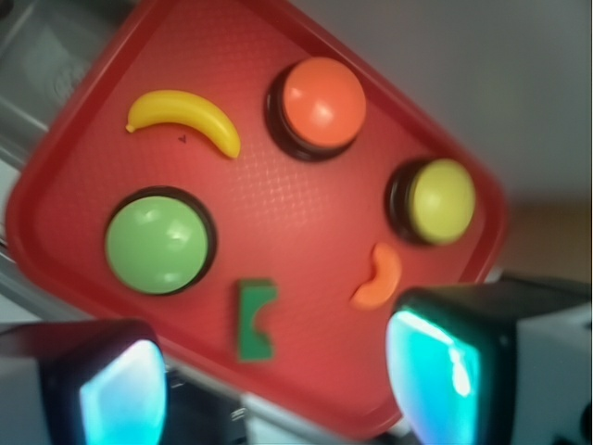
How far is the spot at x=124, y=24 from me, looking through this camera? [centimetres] Around 21.5 centimetres.
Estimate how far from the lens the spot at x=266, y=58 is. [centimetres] Around 25.5 centimetres.
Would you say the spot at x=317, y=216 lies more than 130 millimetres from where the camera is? Yes.
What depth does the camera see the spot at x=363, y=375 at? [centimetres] Around 30.0 centimetres.
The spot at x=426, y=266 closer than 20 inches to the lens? Yes.
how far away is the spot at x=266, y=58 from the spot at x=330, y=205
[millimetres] Around 137 millimetres.
